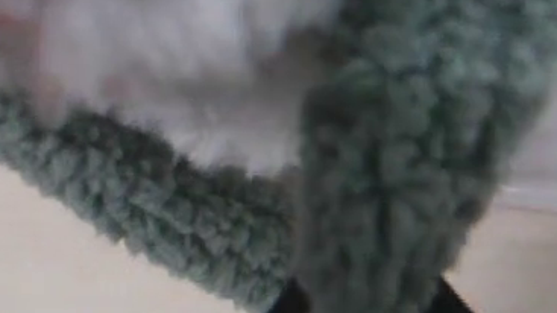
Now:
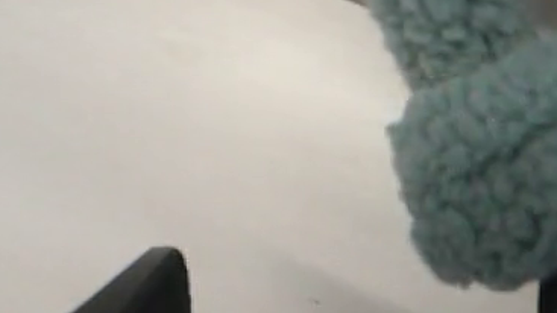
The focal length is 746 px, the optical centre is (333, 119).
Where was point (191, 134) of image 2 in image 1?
out of view
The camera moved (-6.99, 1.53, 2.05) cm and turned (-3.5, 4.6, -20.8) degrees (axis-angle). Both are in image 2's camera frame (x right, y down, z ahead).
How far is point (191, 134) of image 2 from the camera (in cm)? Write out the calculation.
Match in image 1: out of view, so can't triangulate
Depth by eye ≈ 20.9 cm
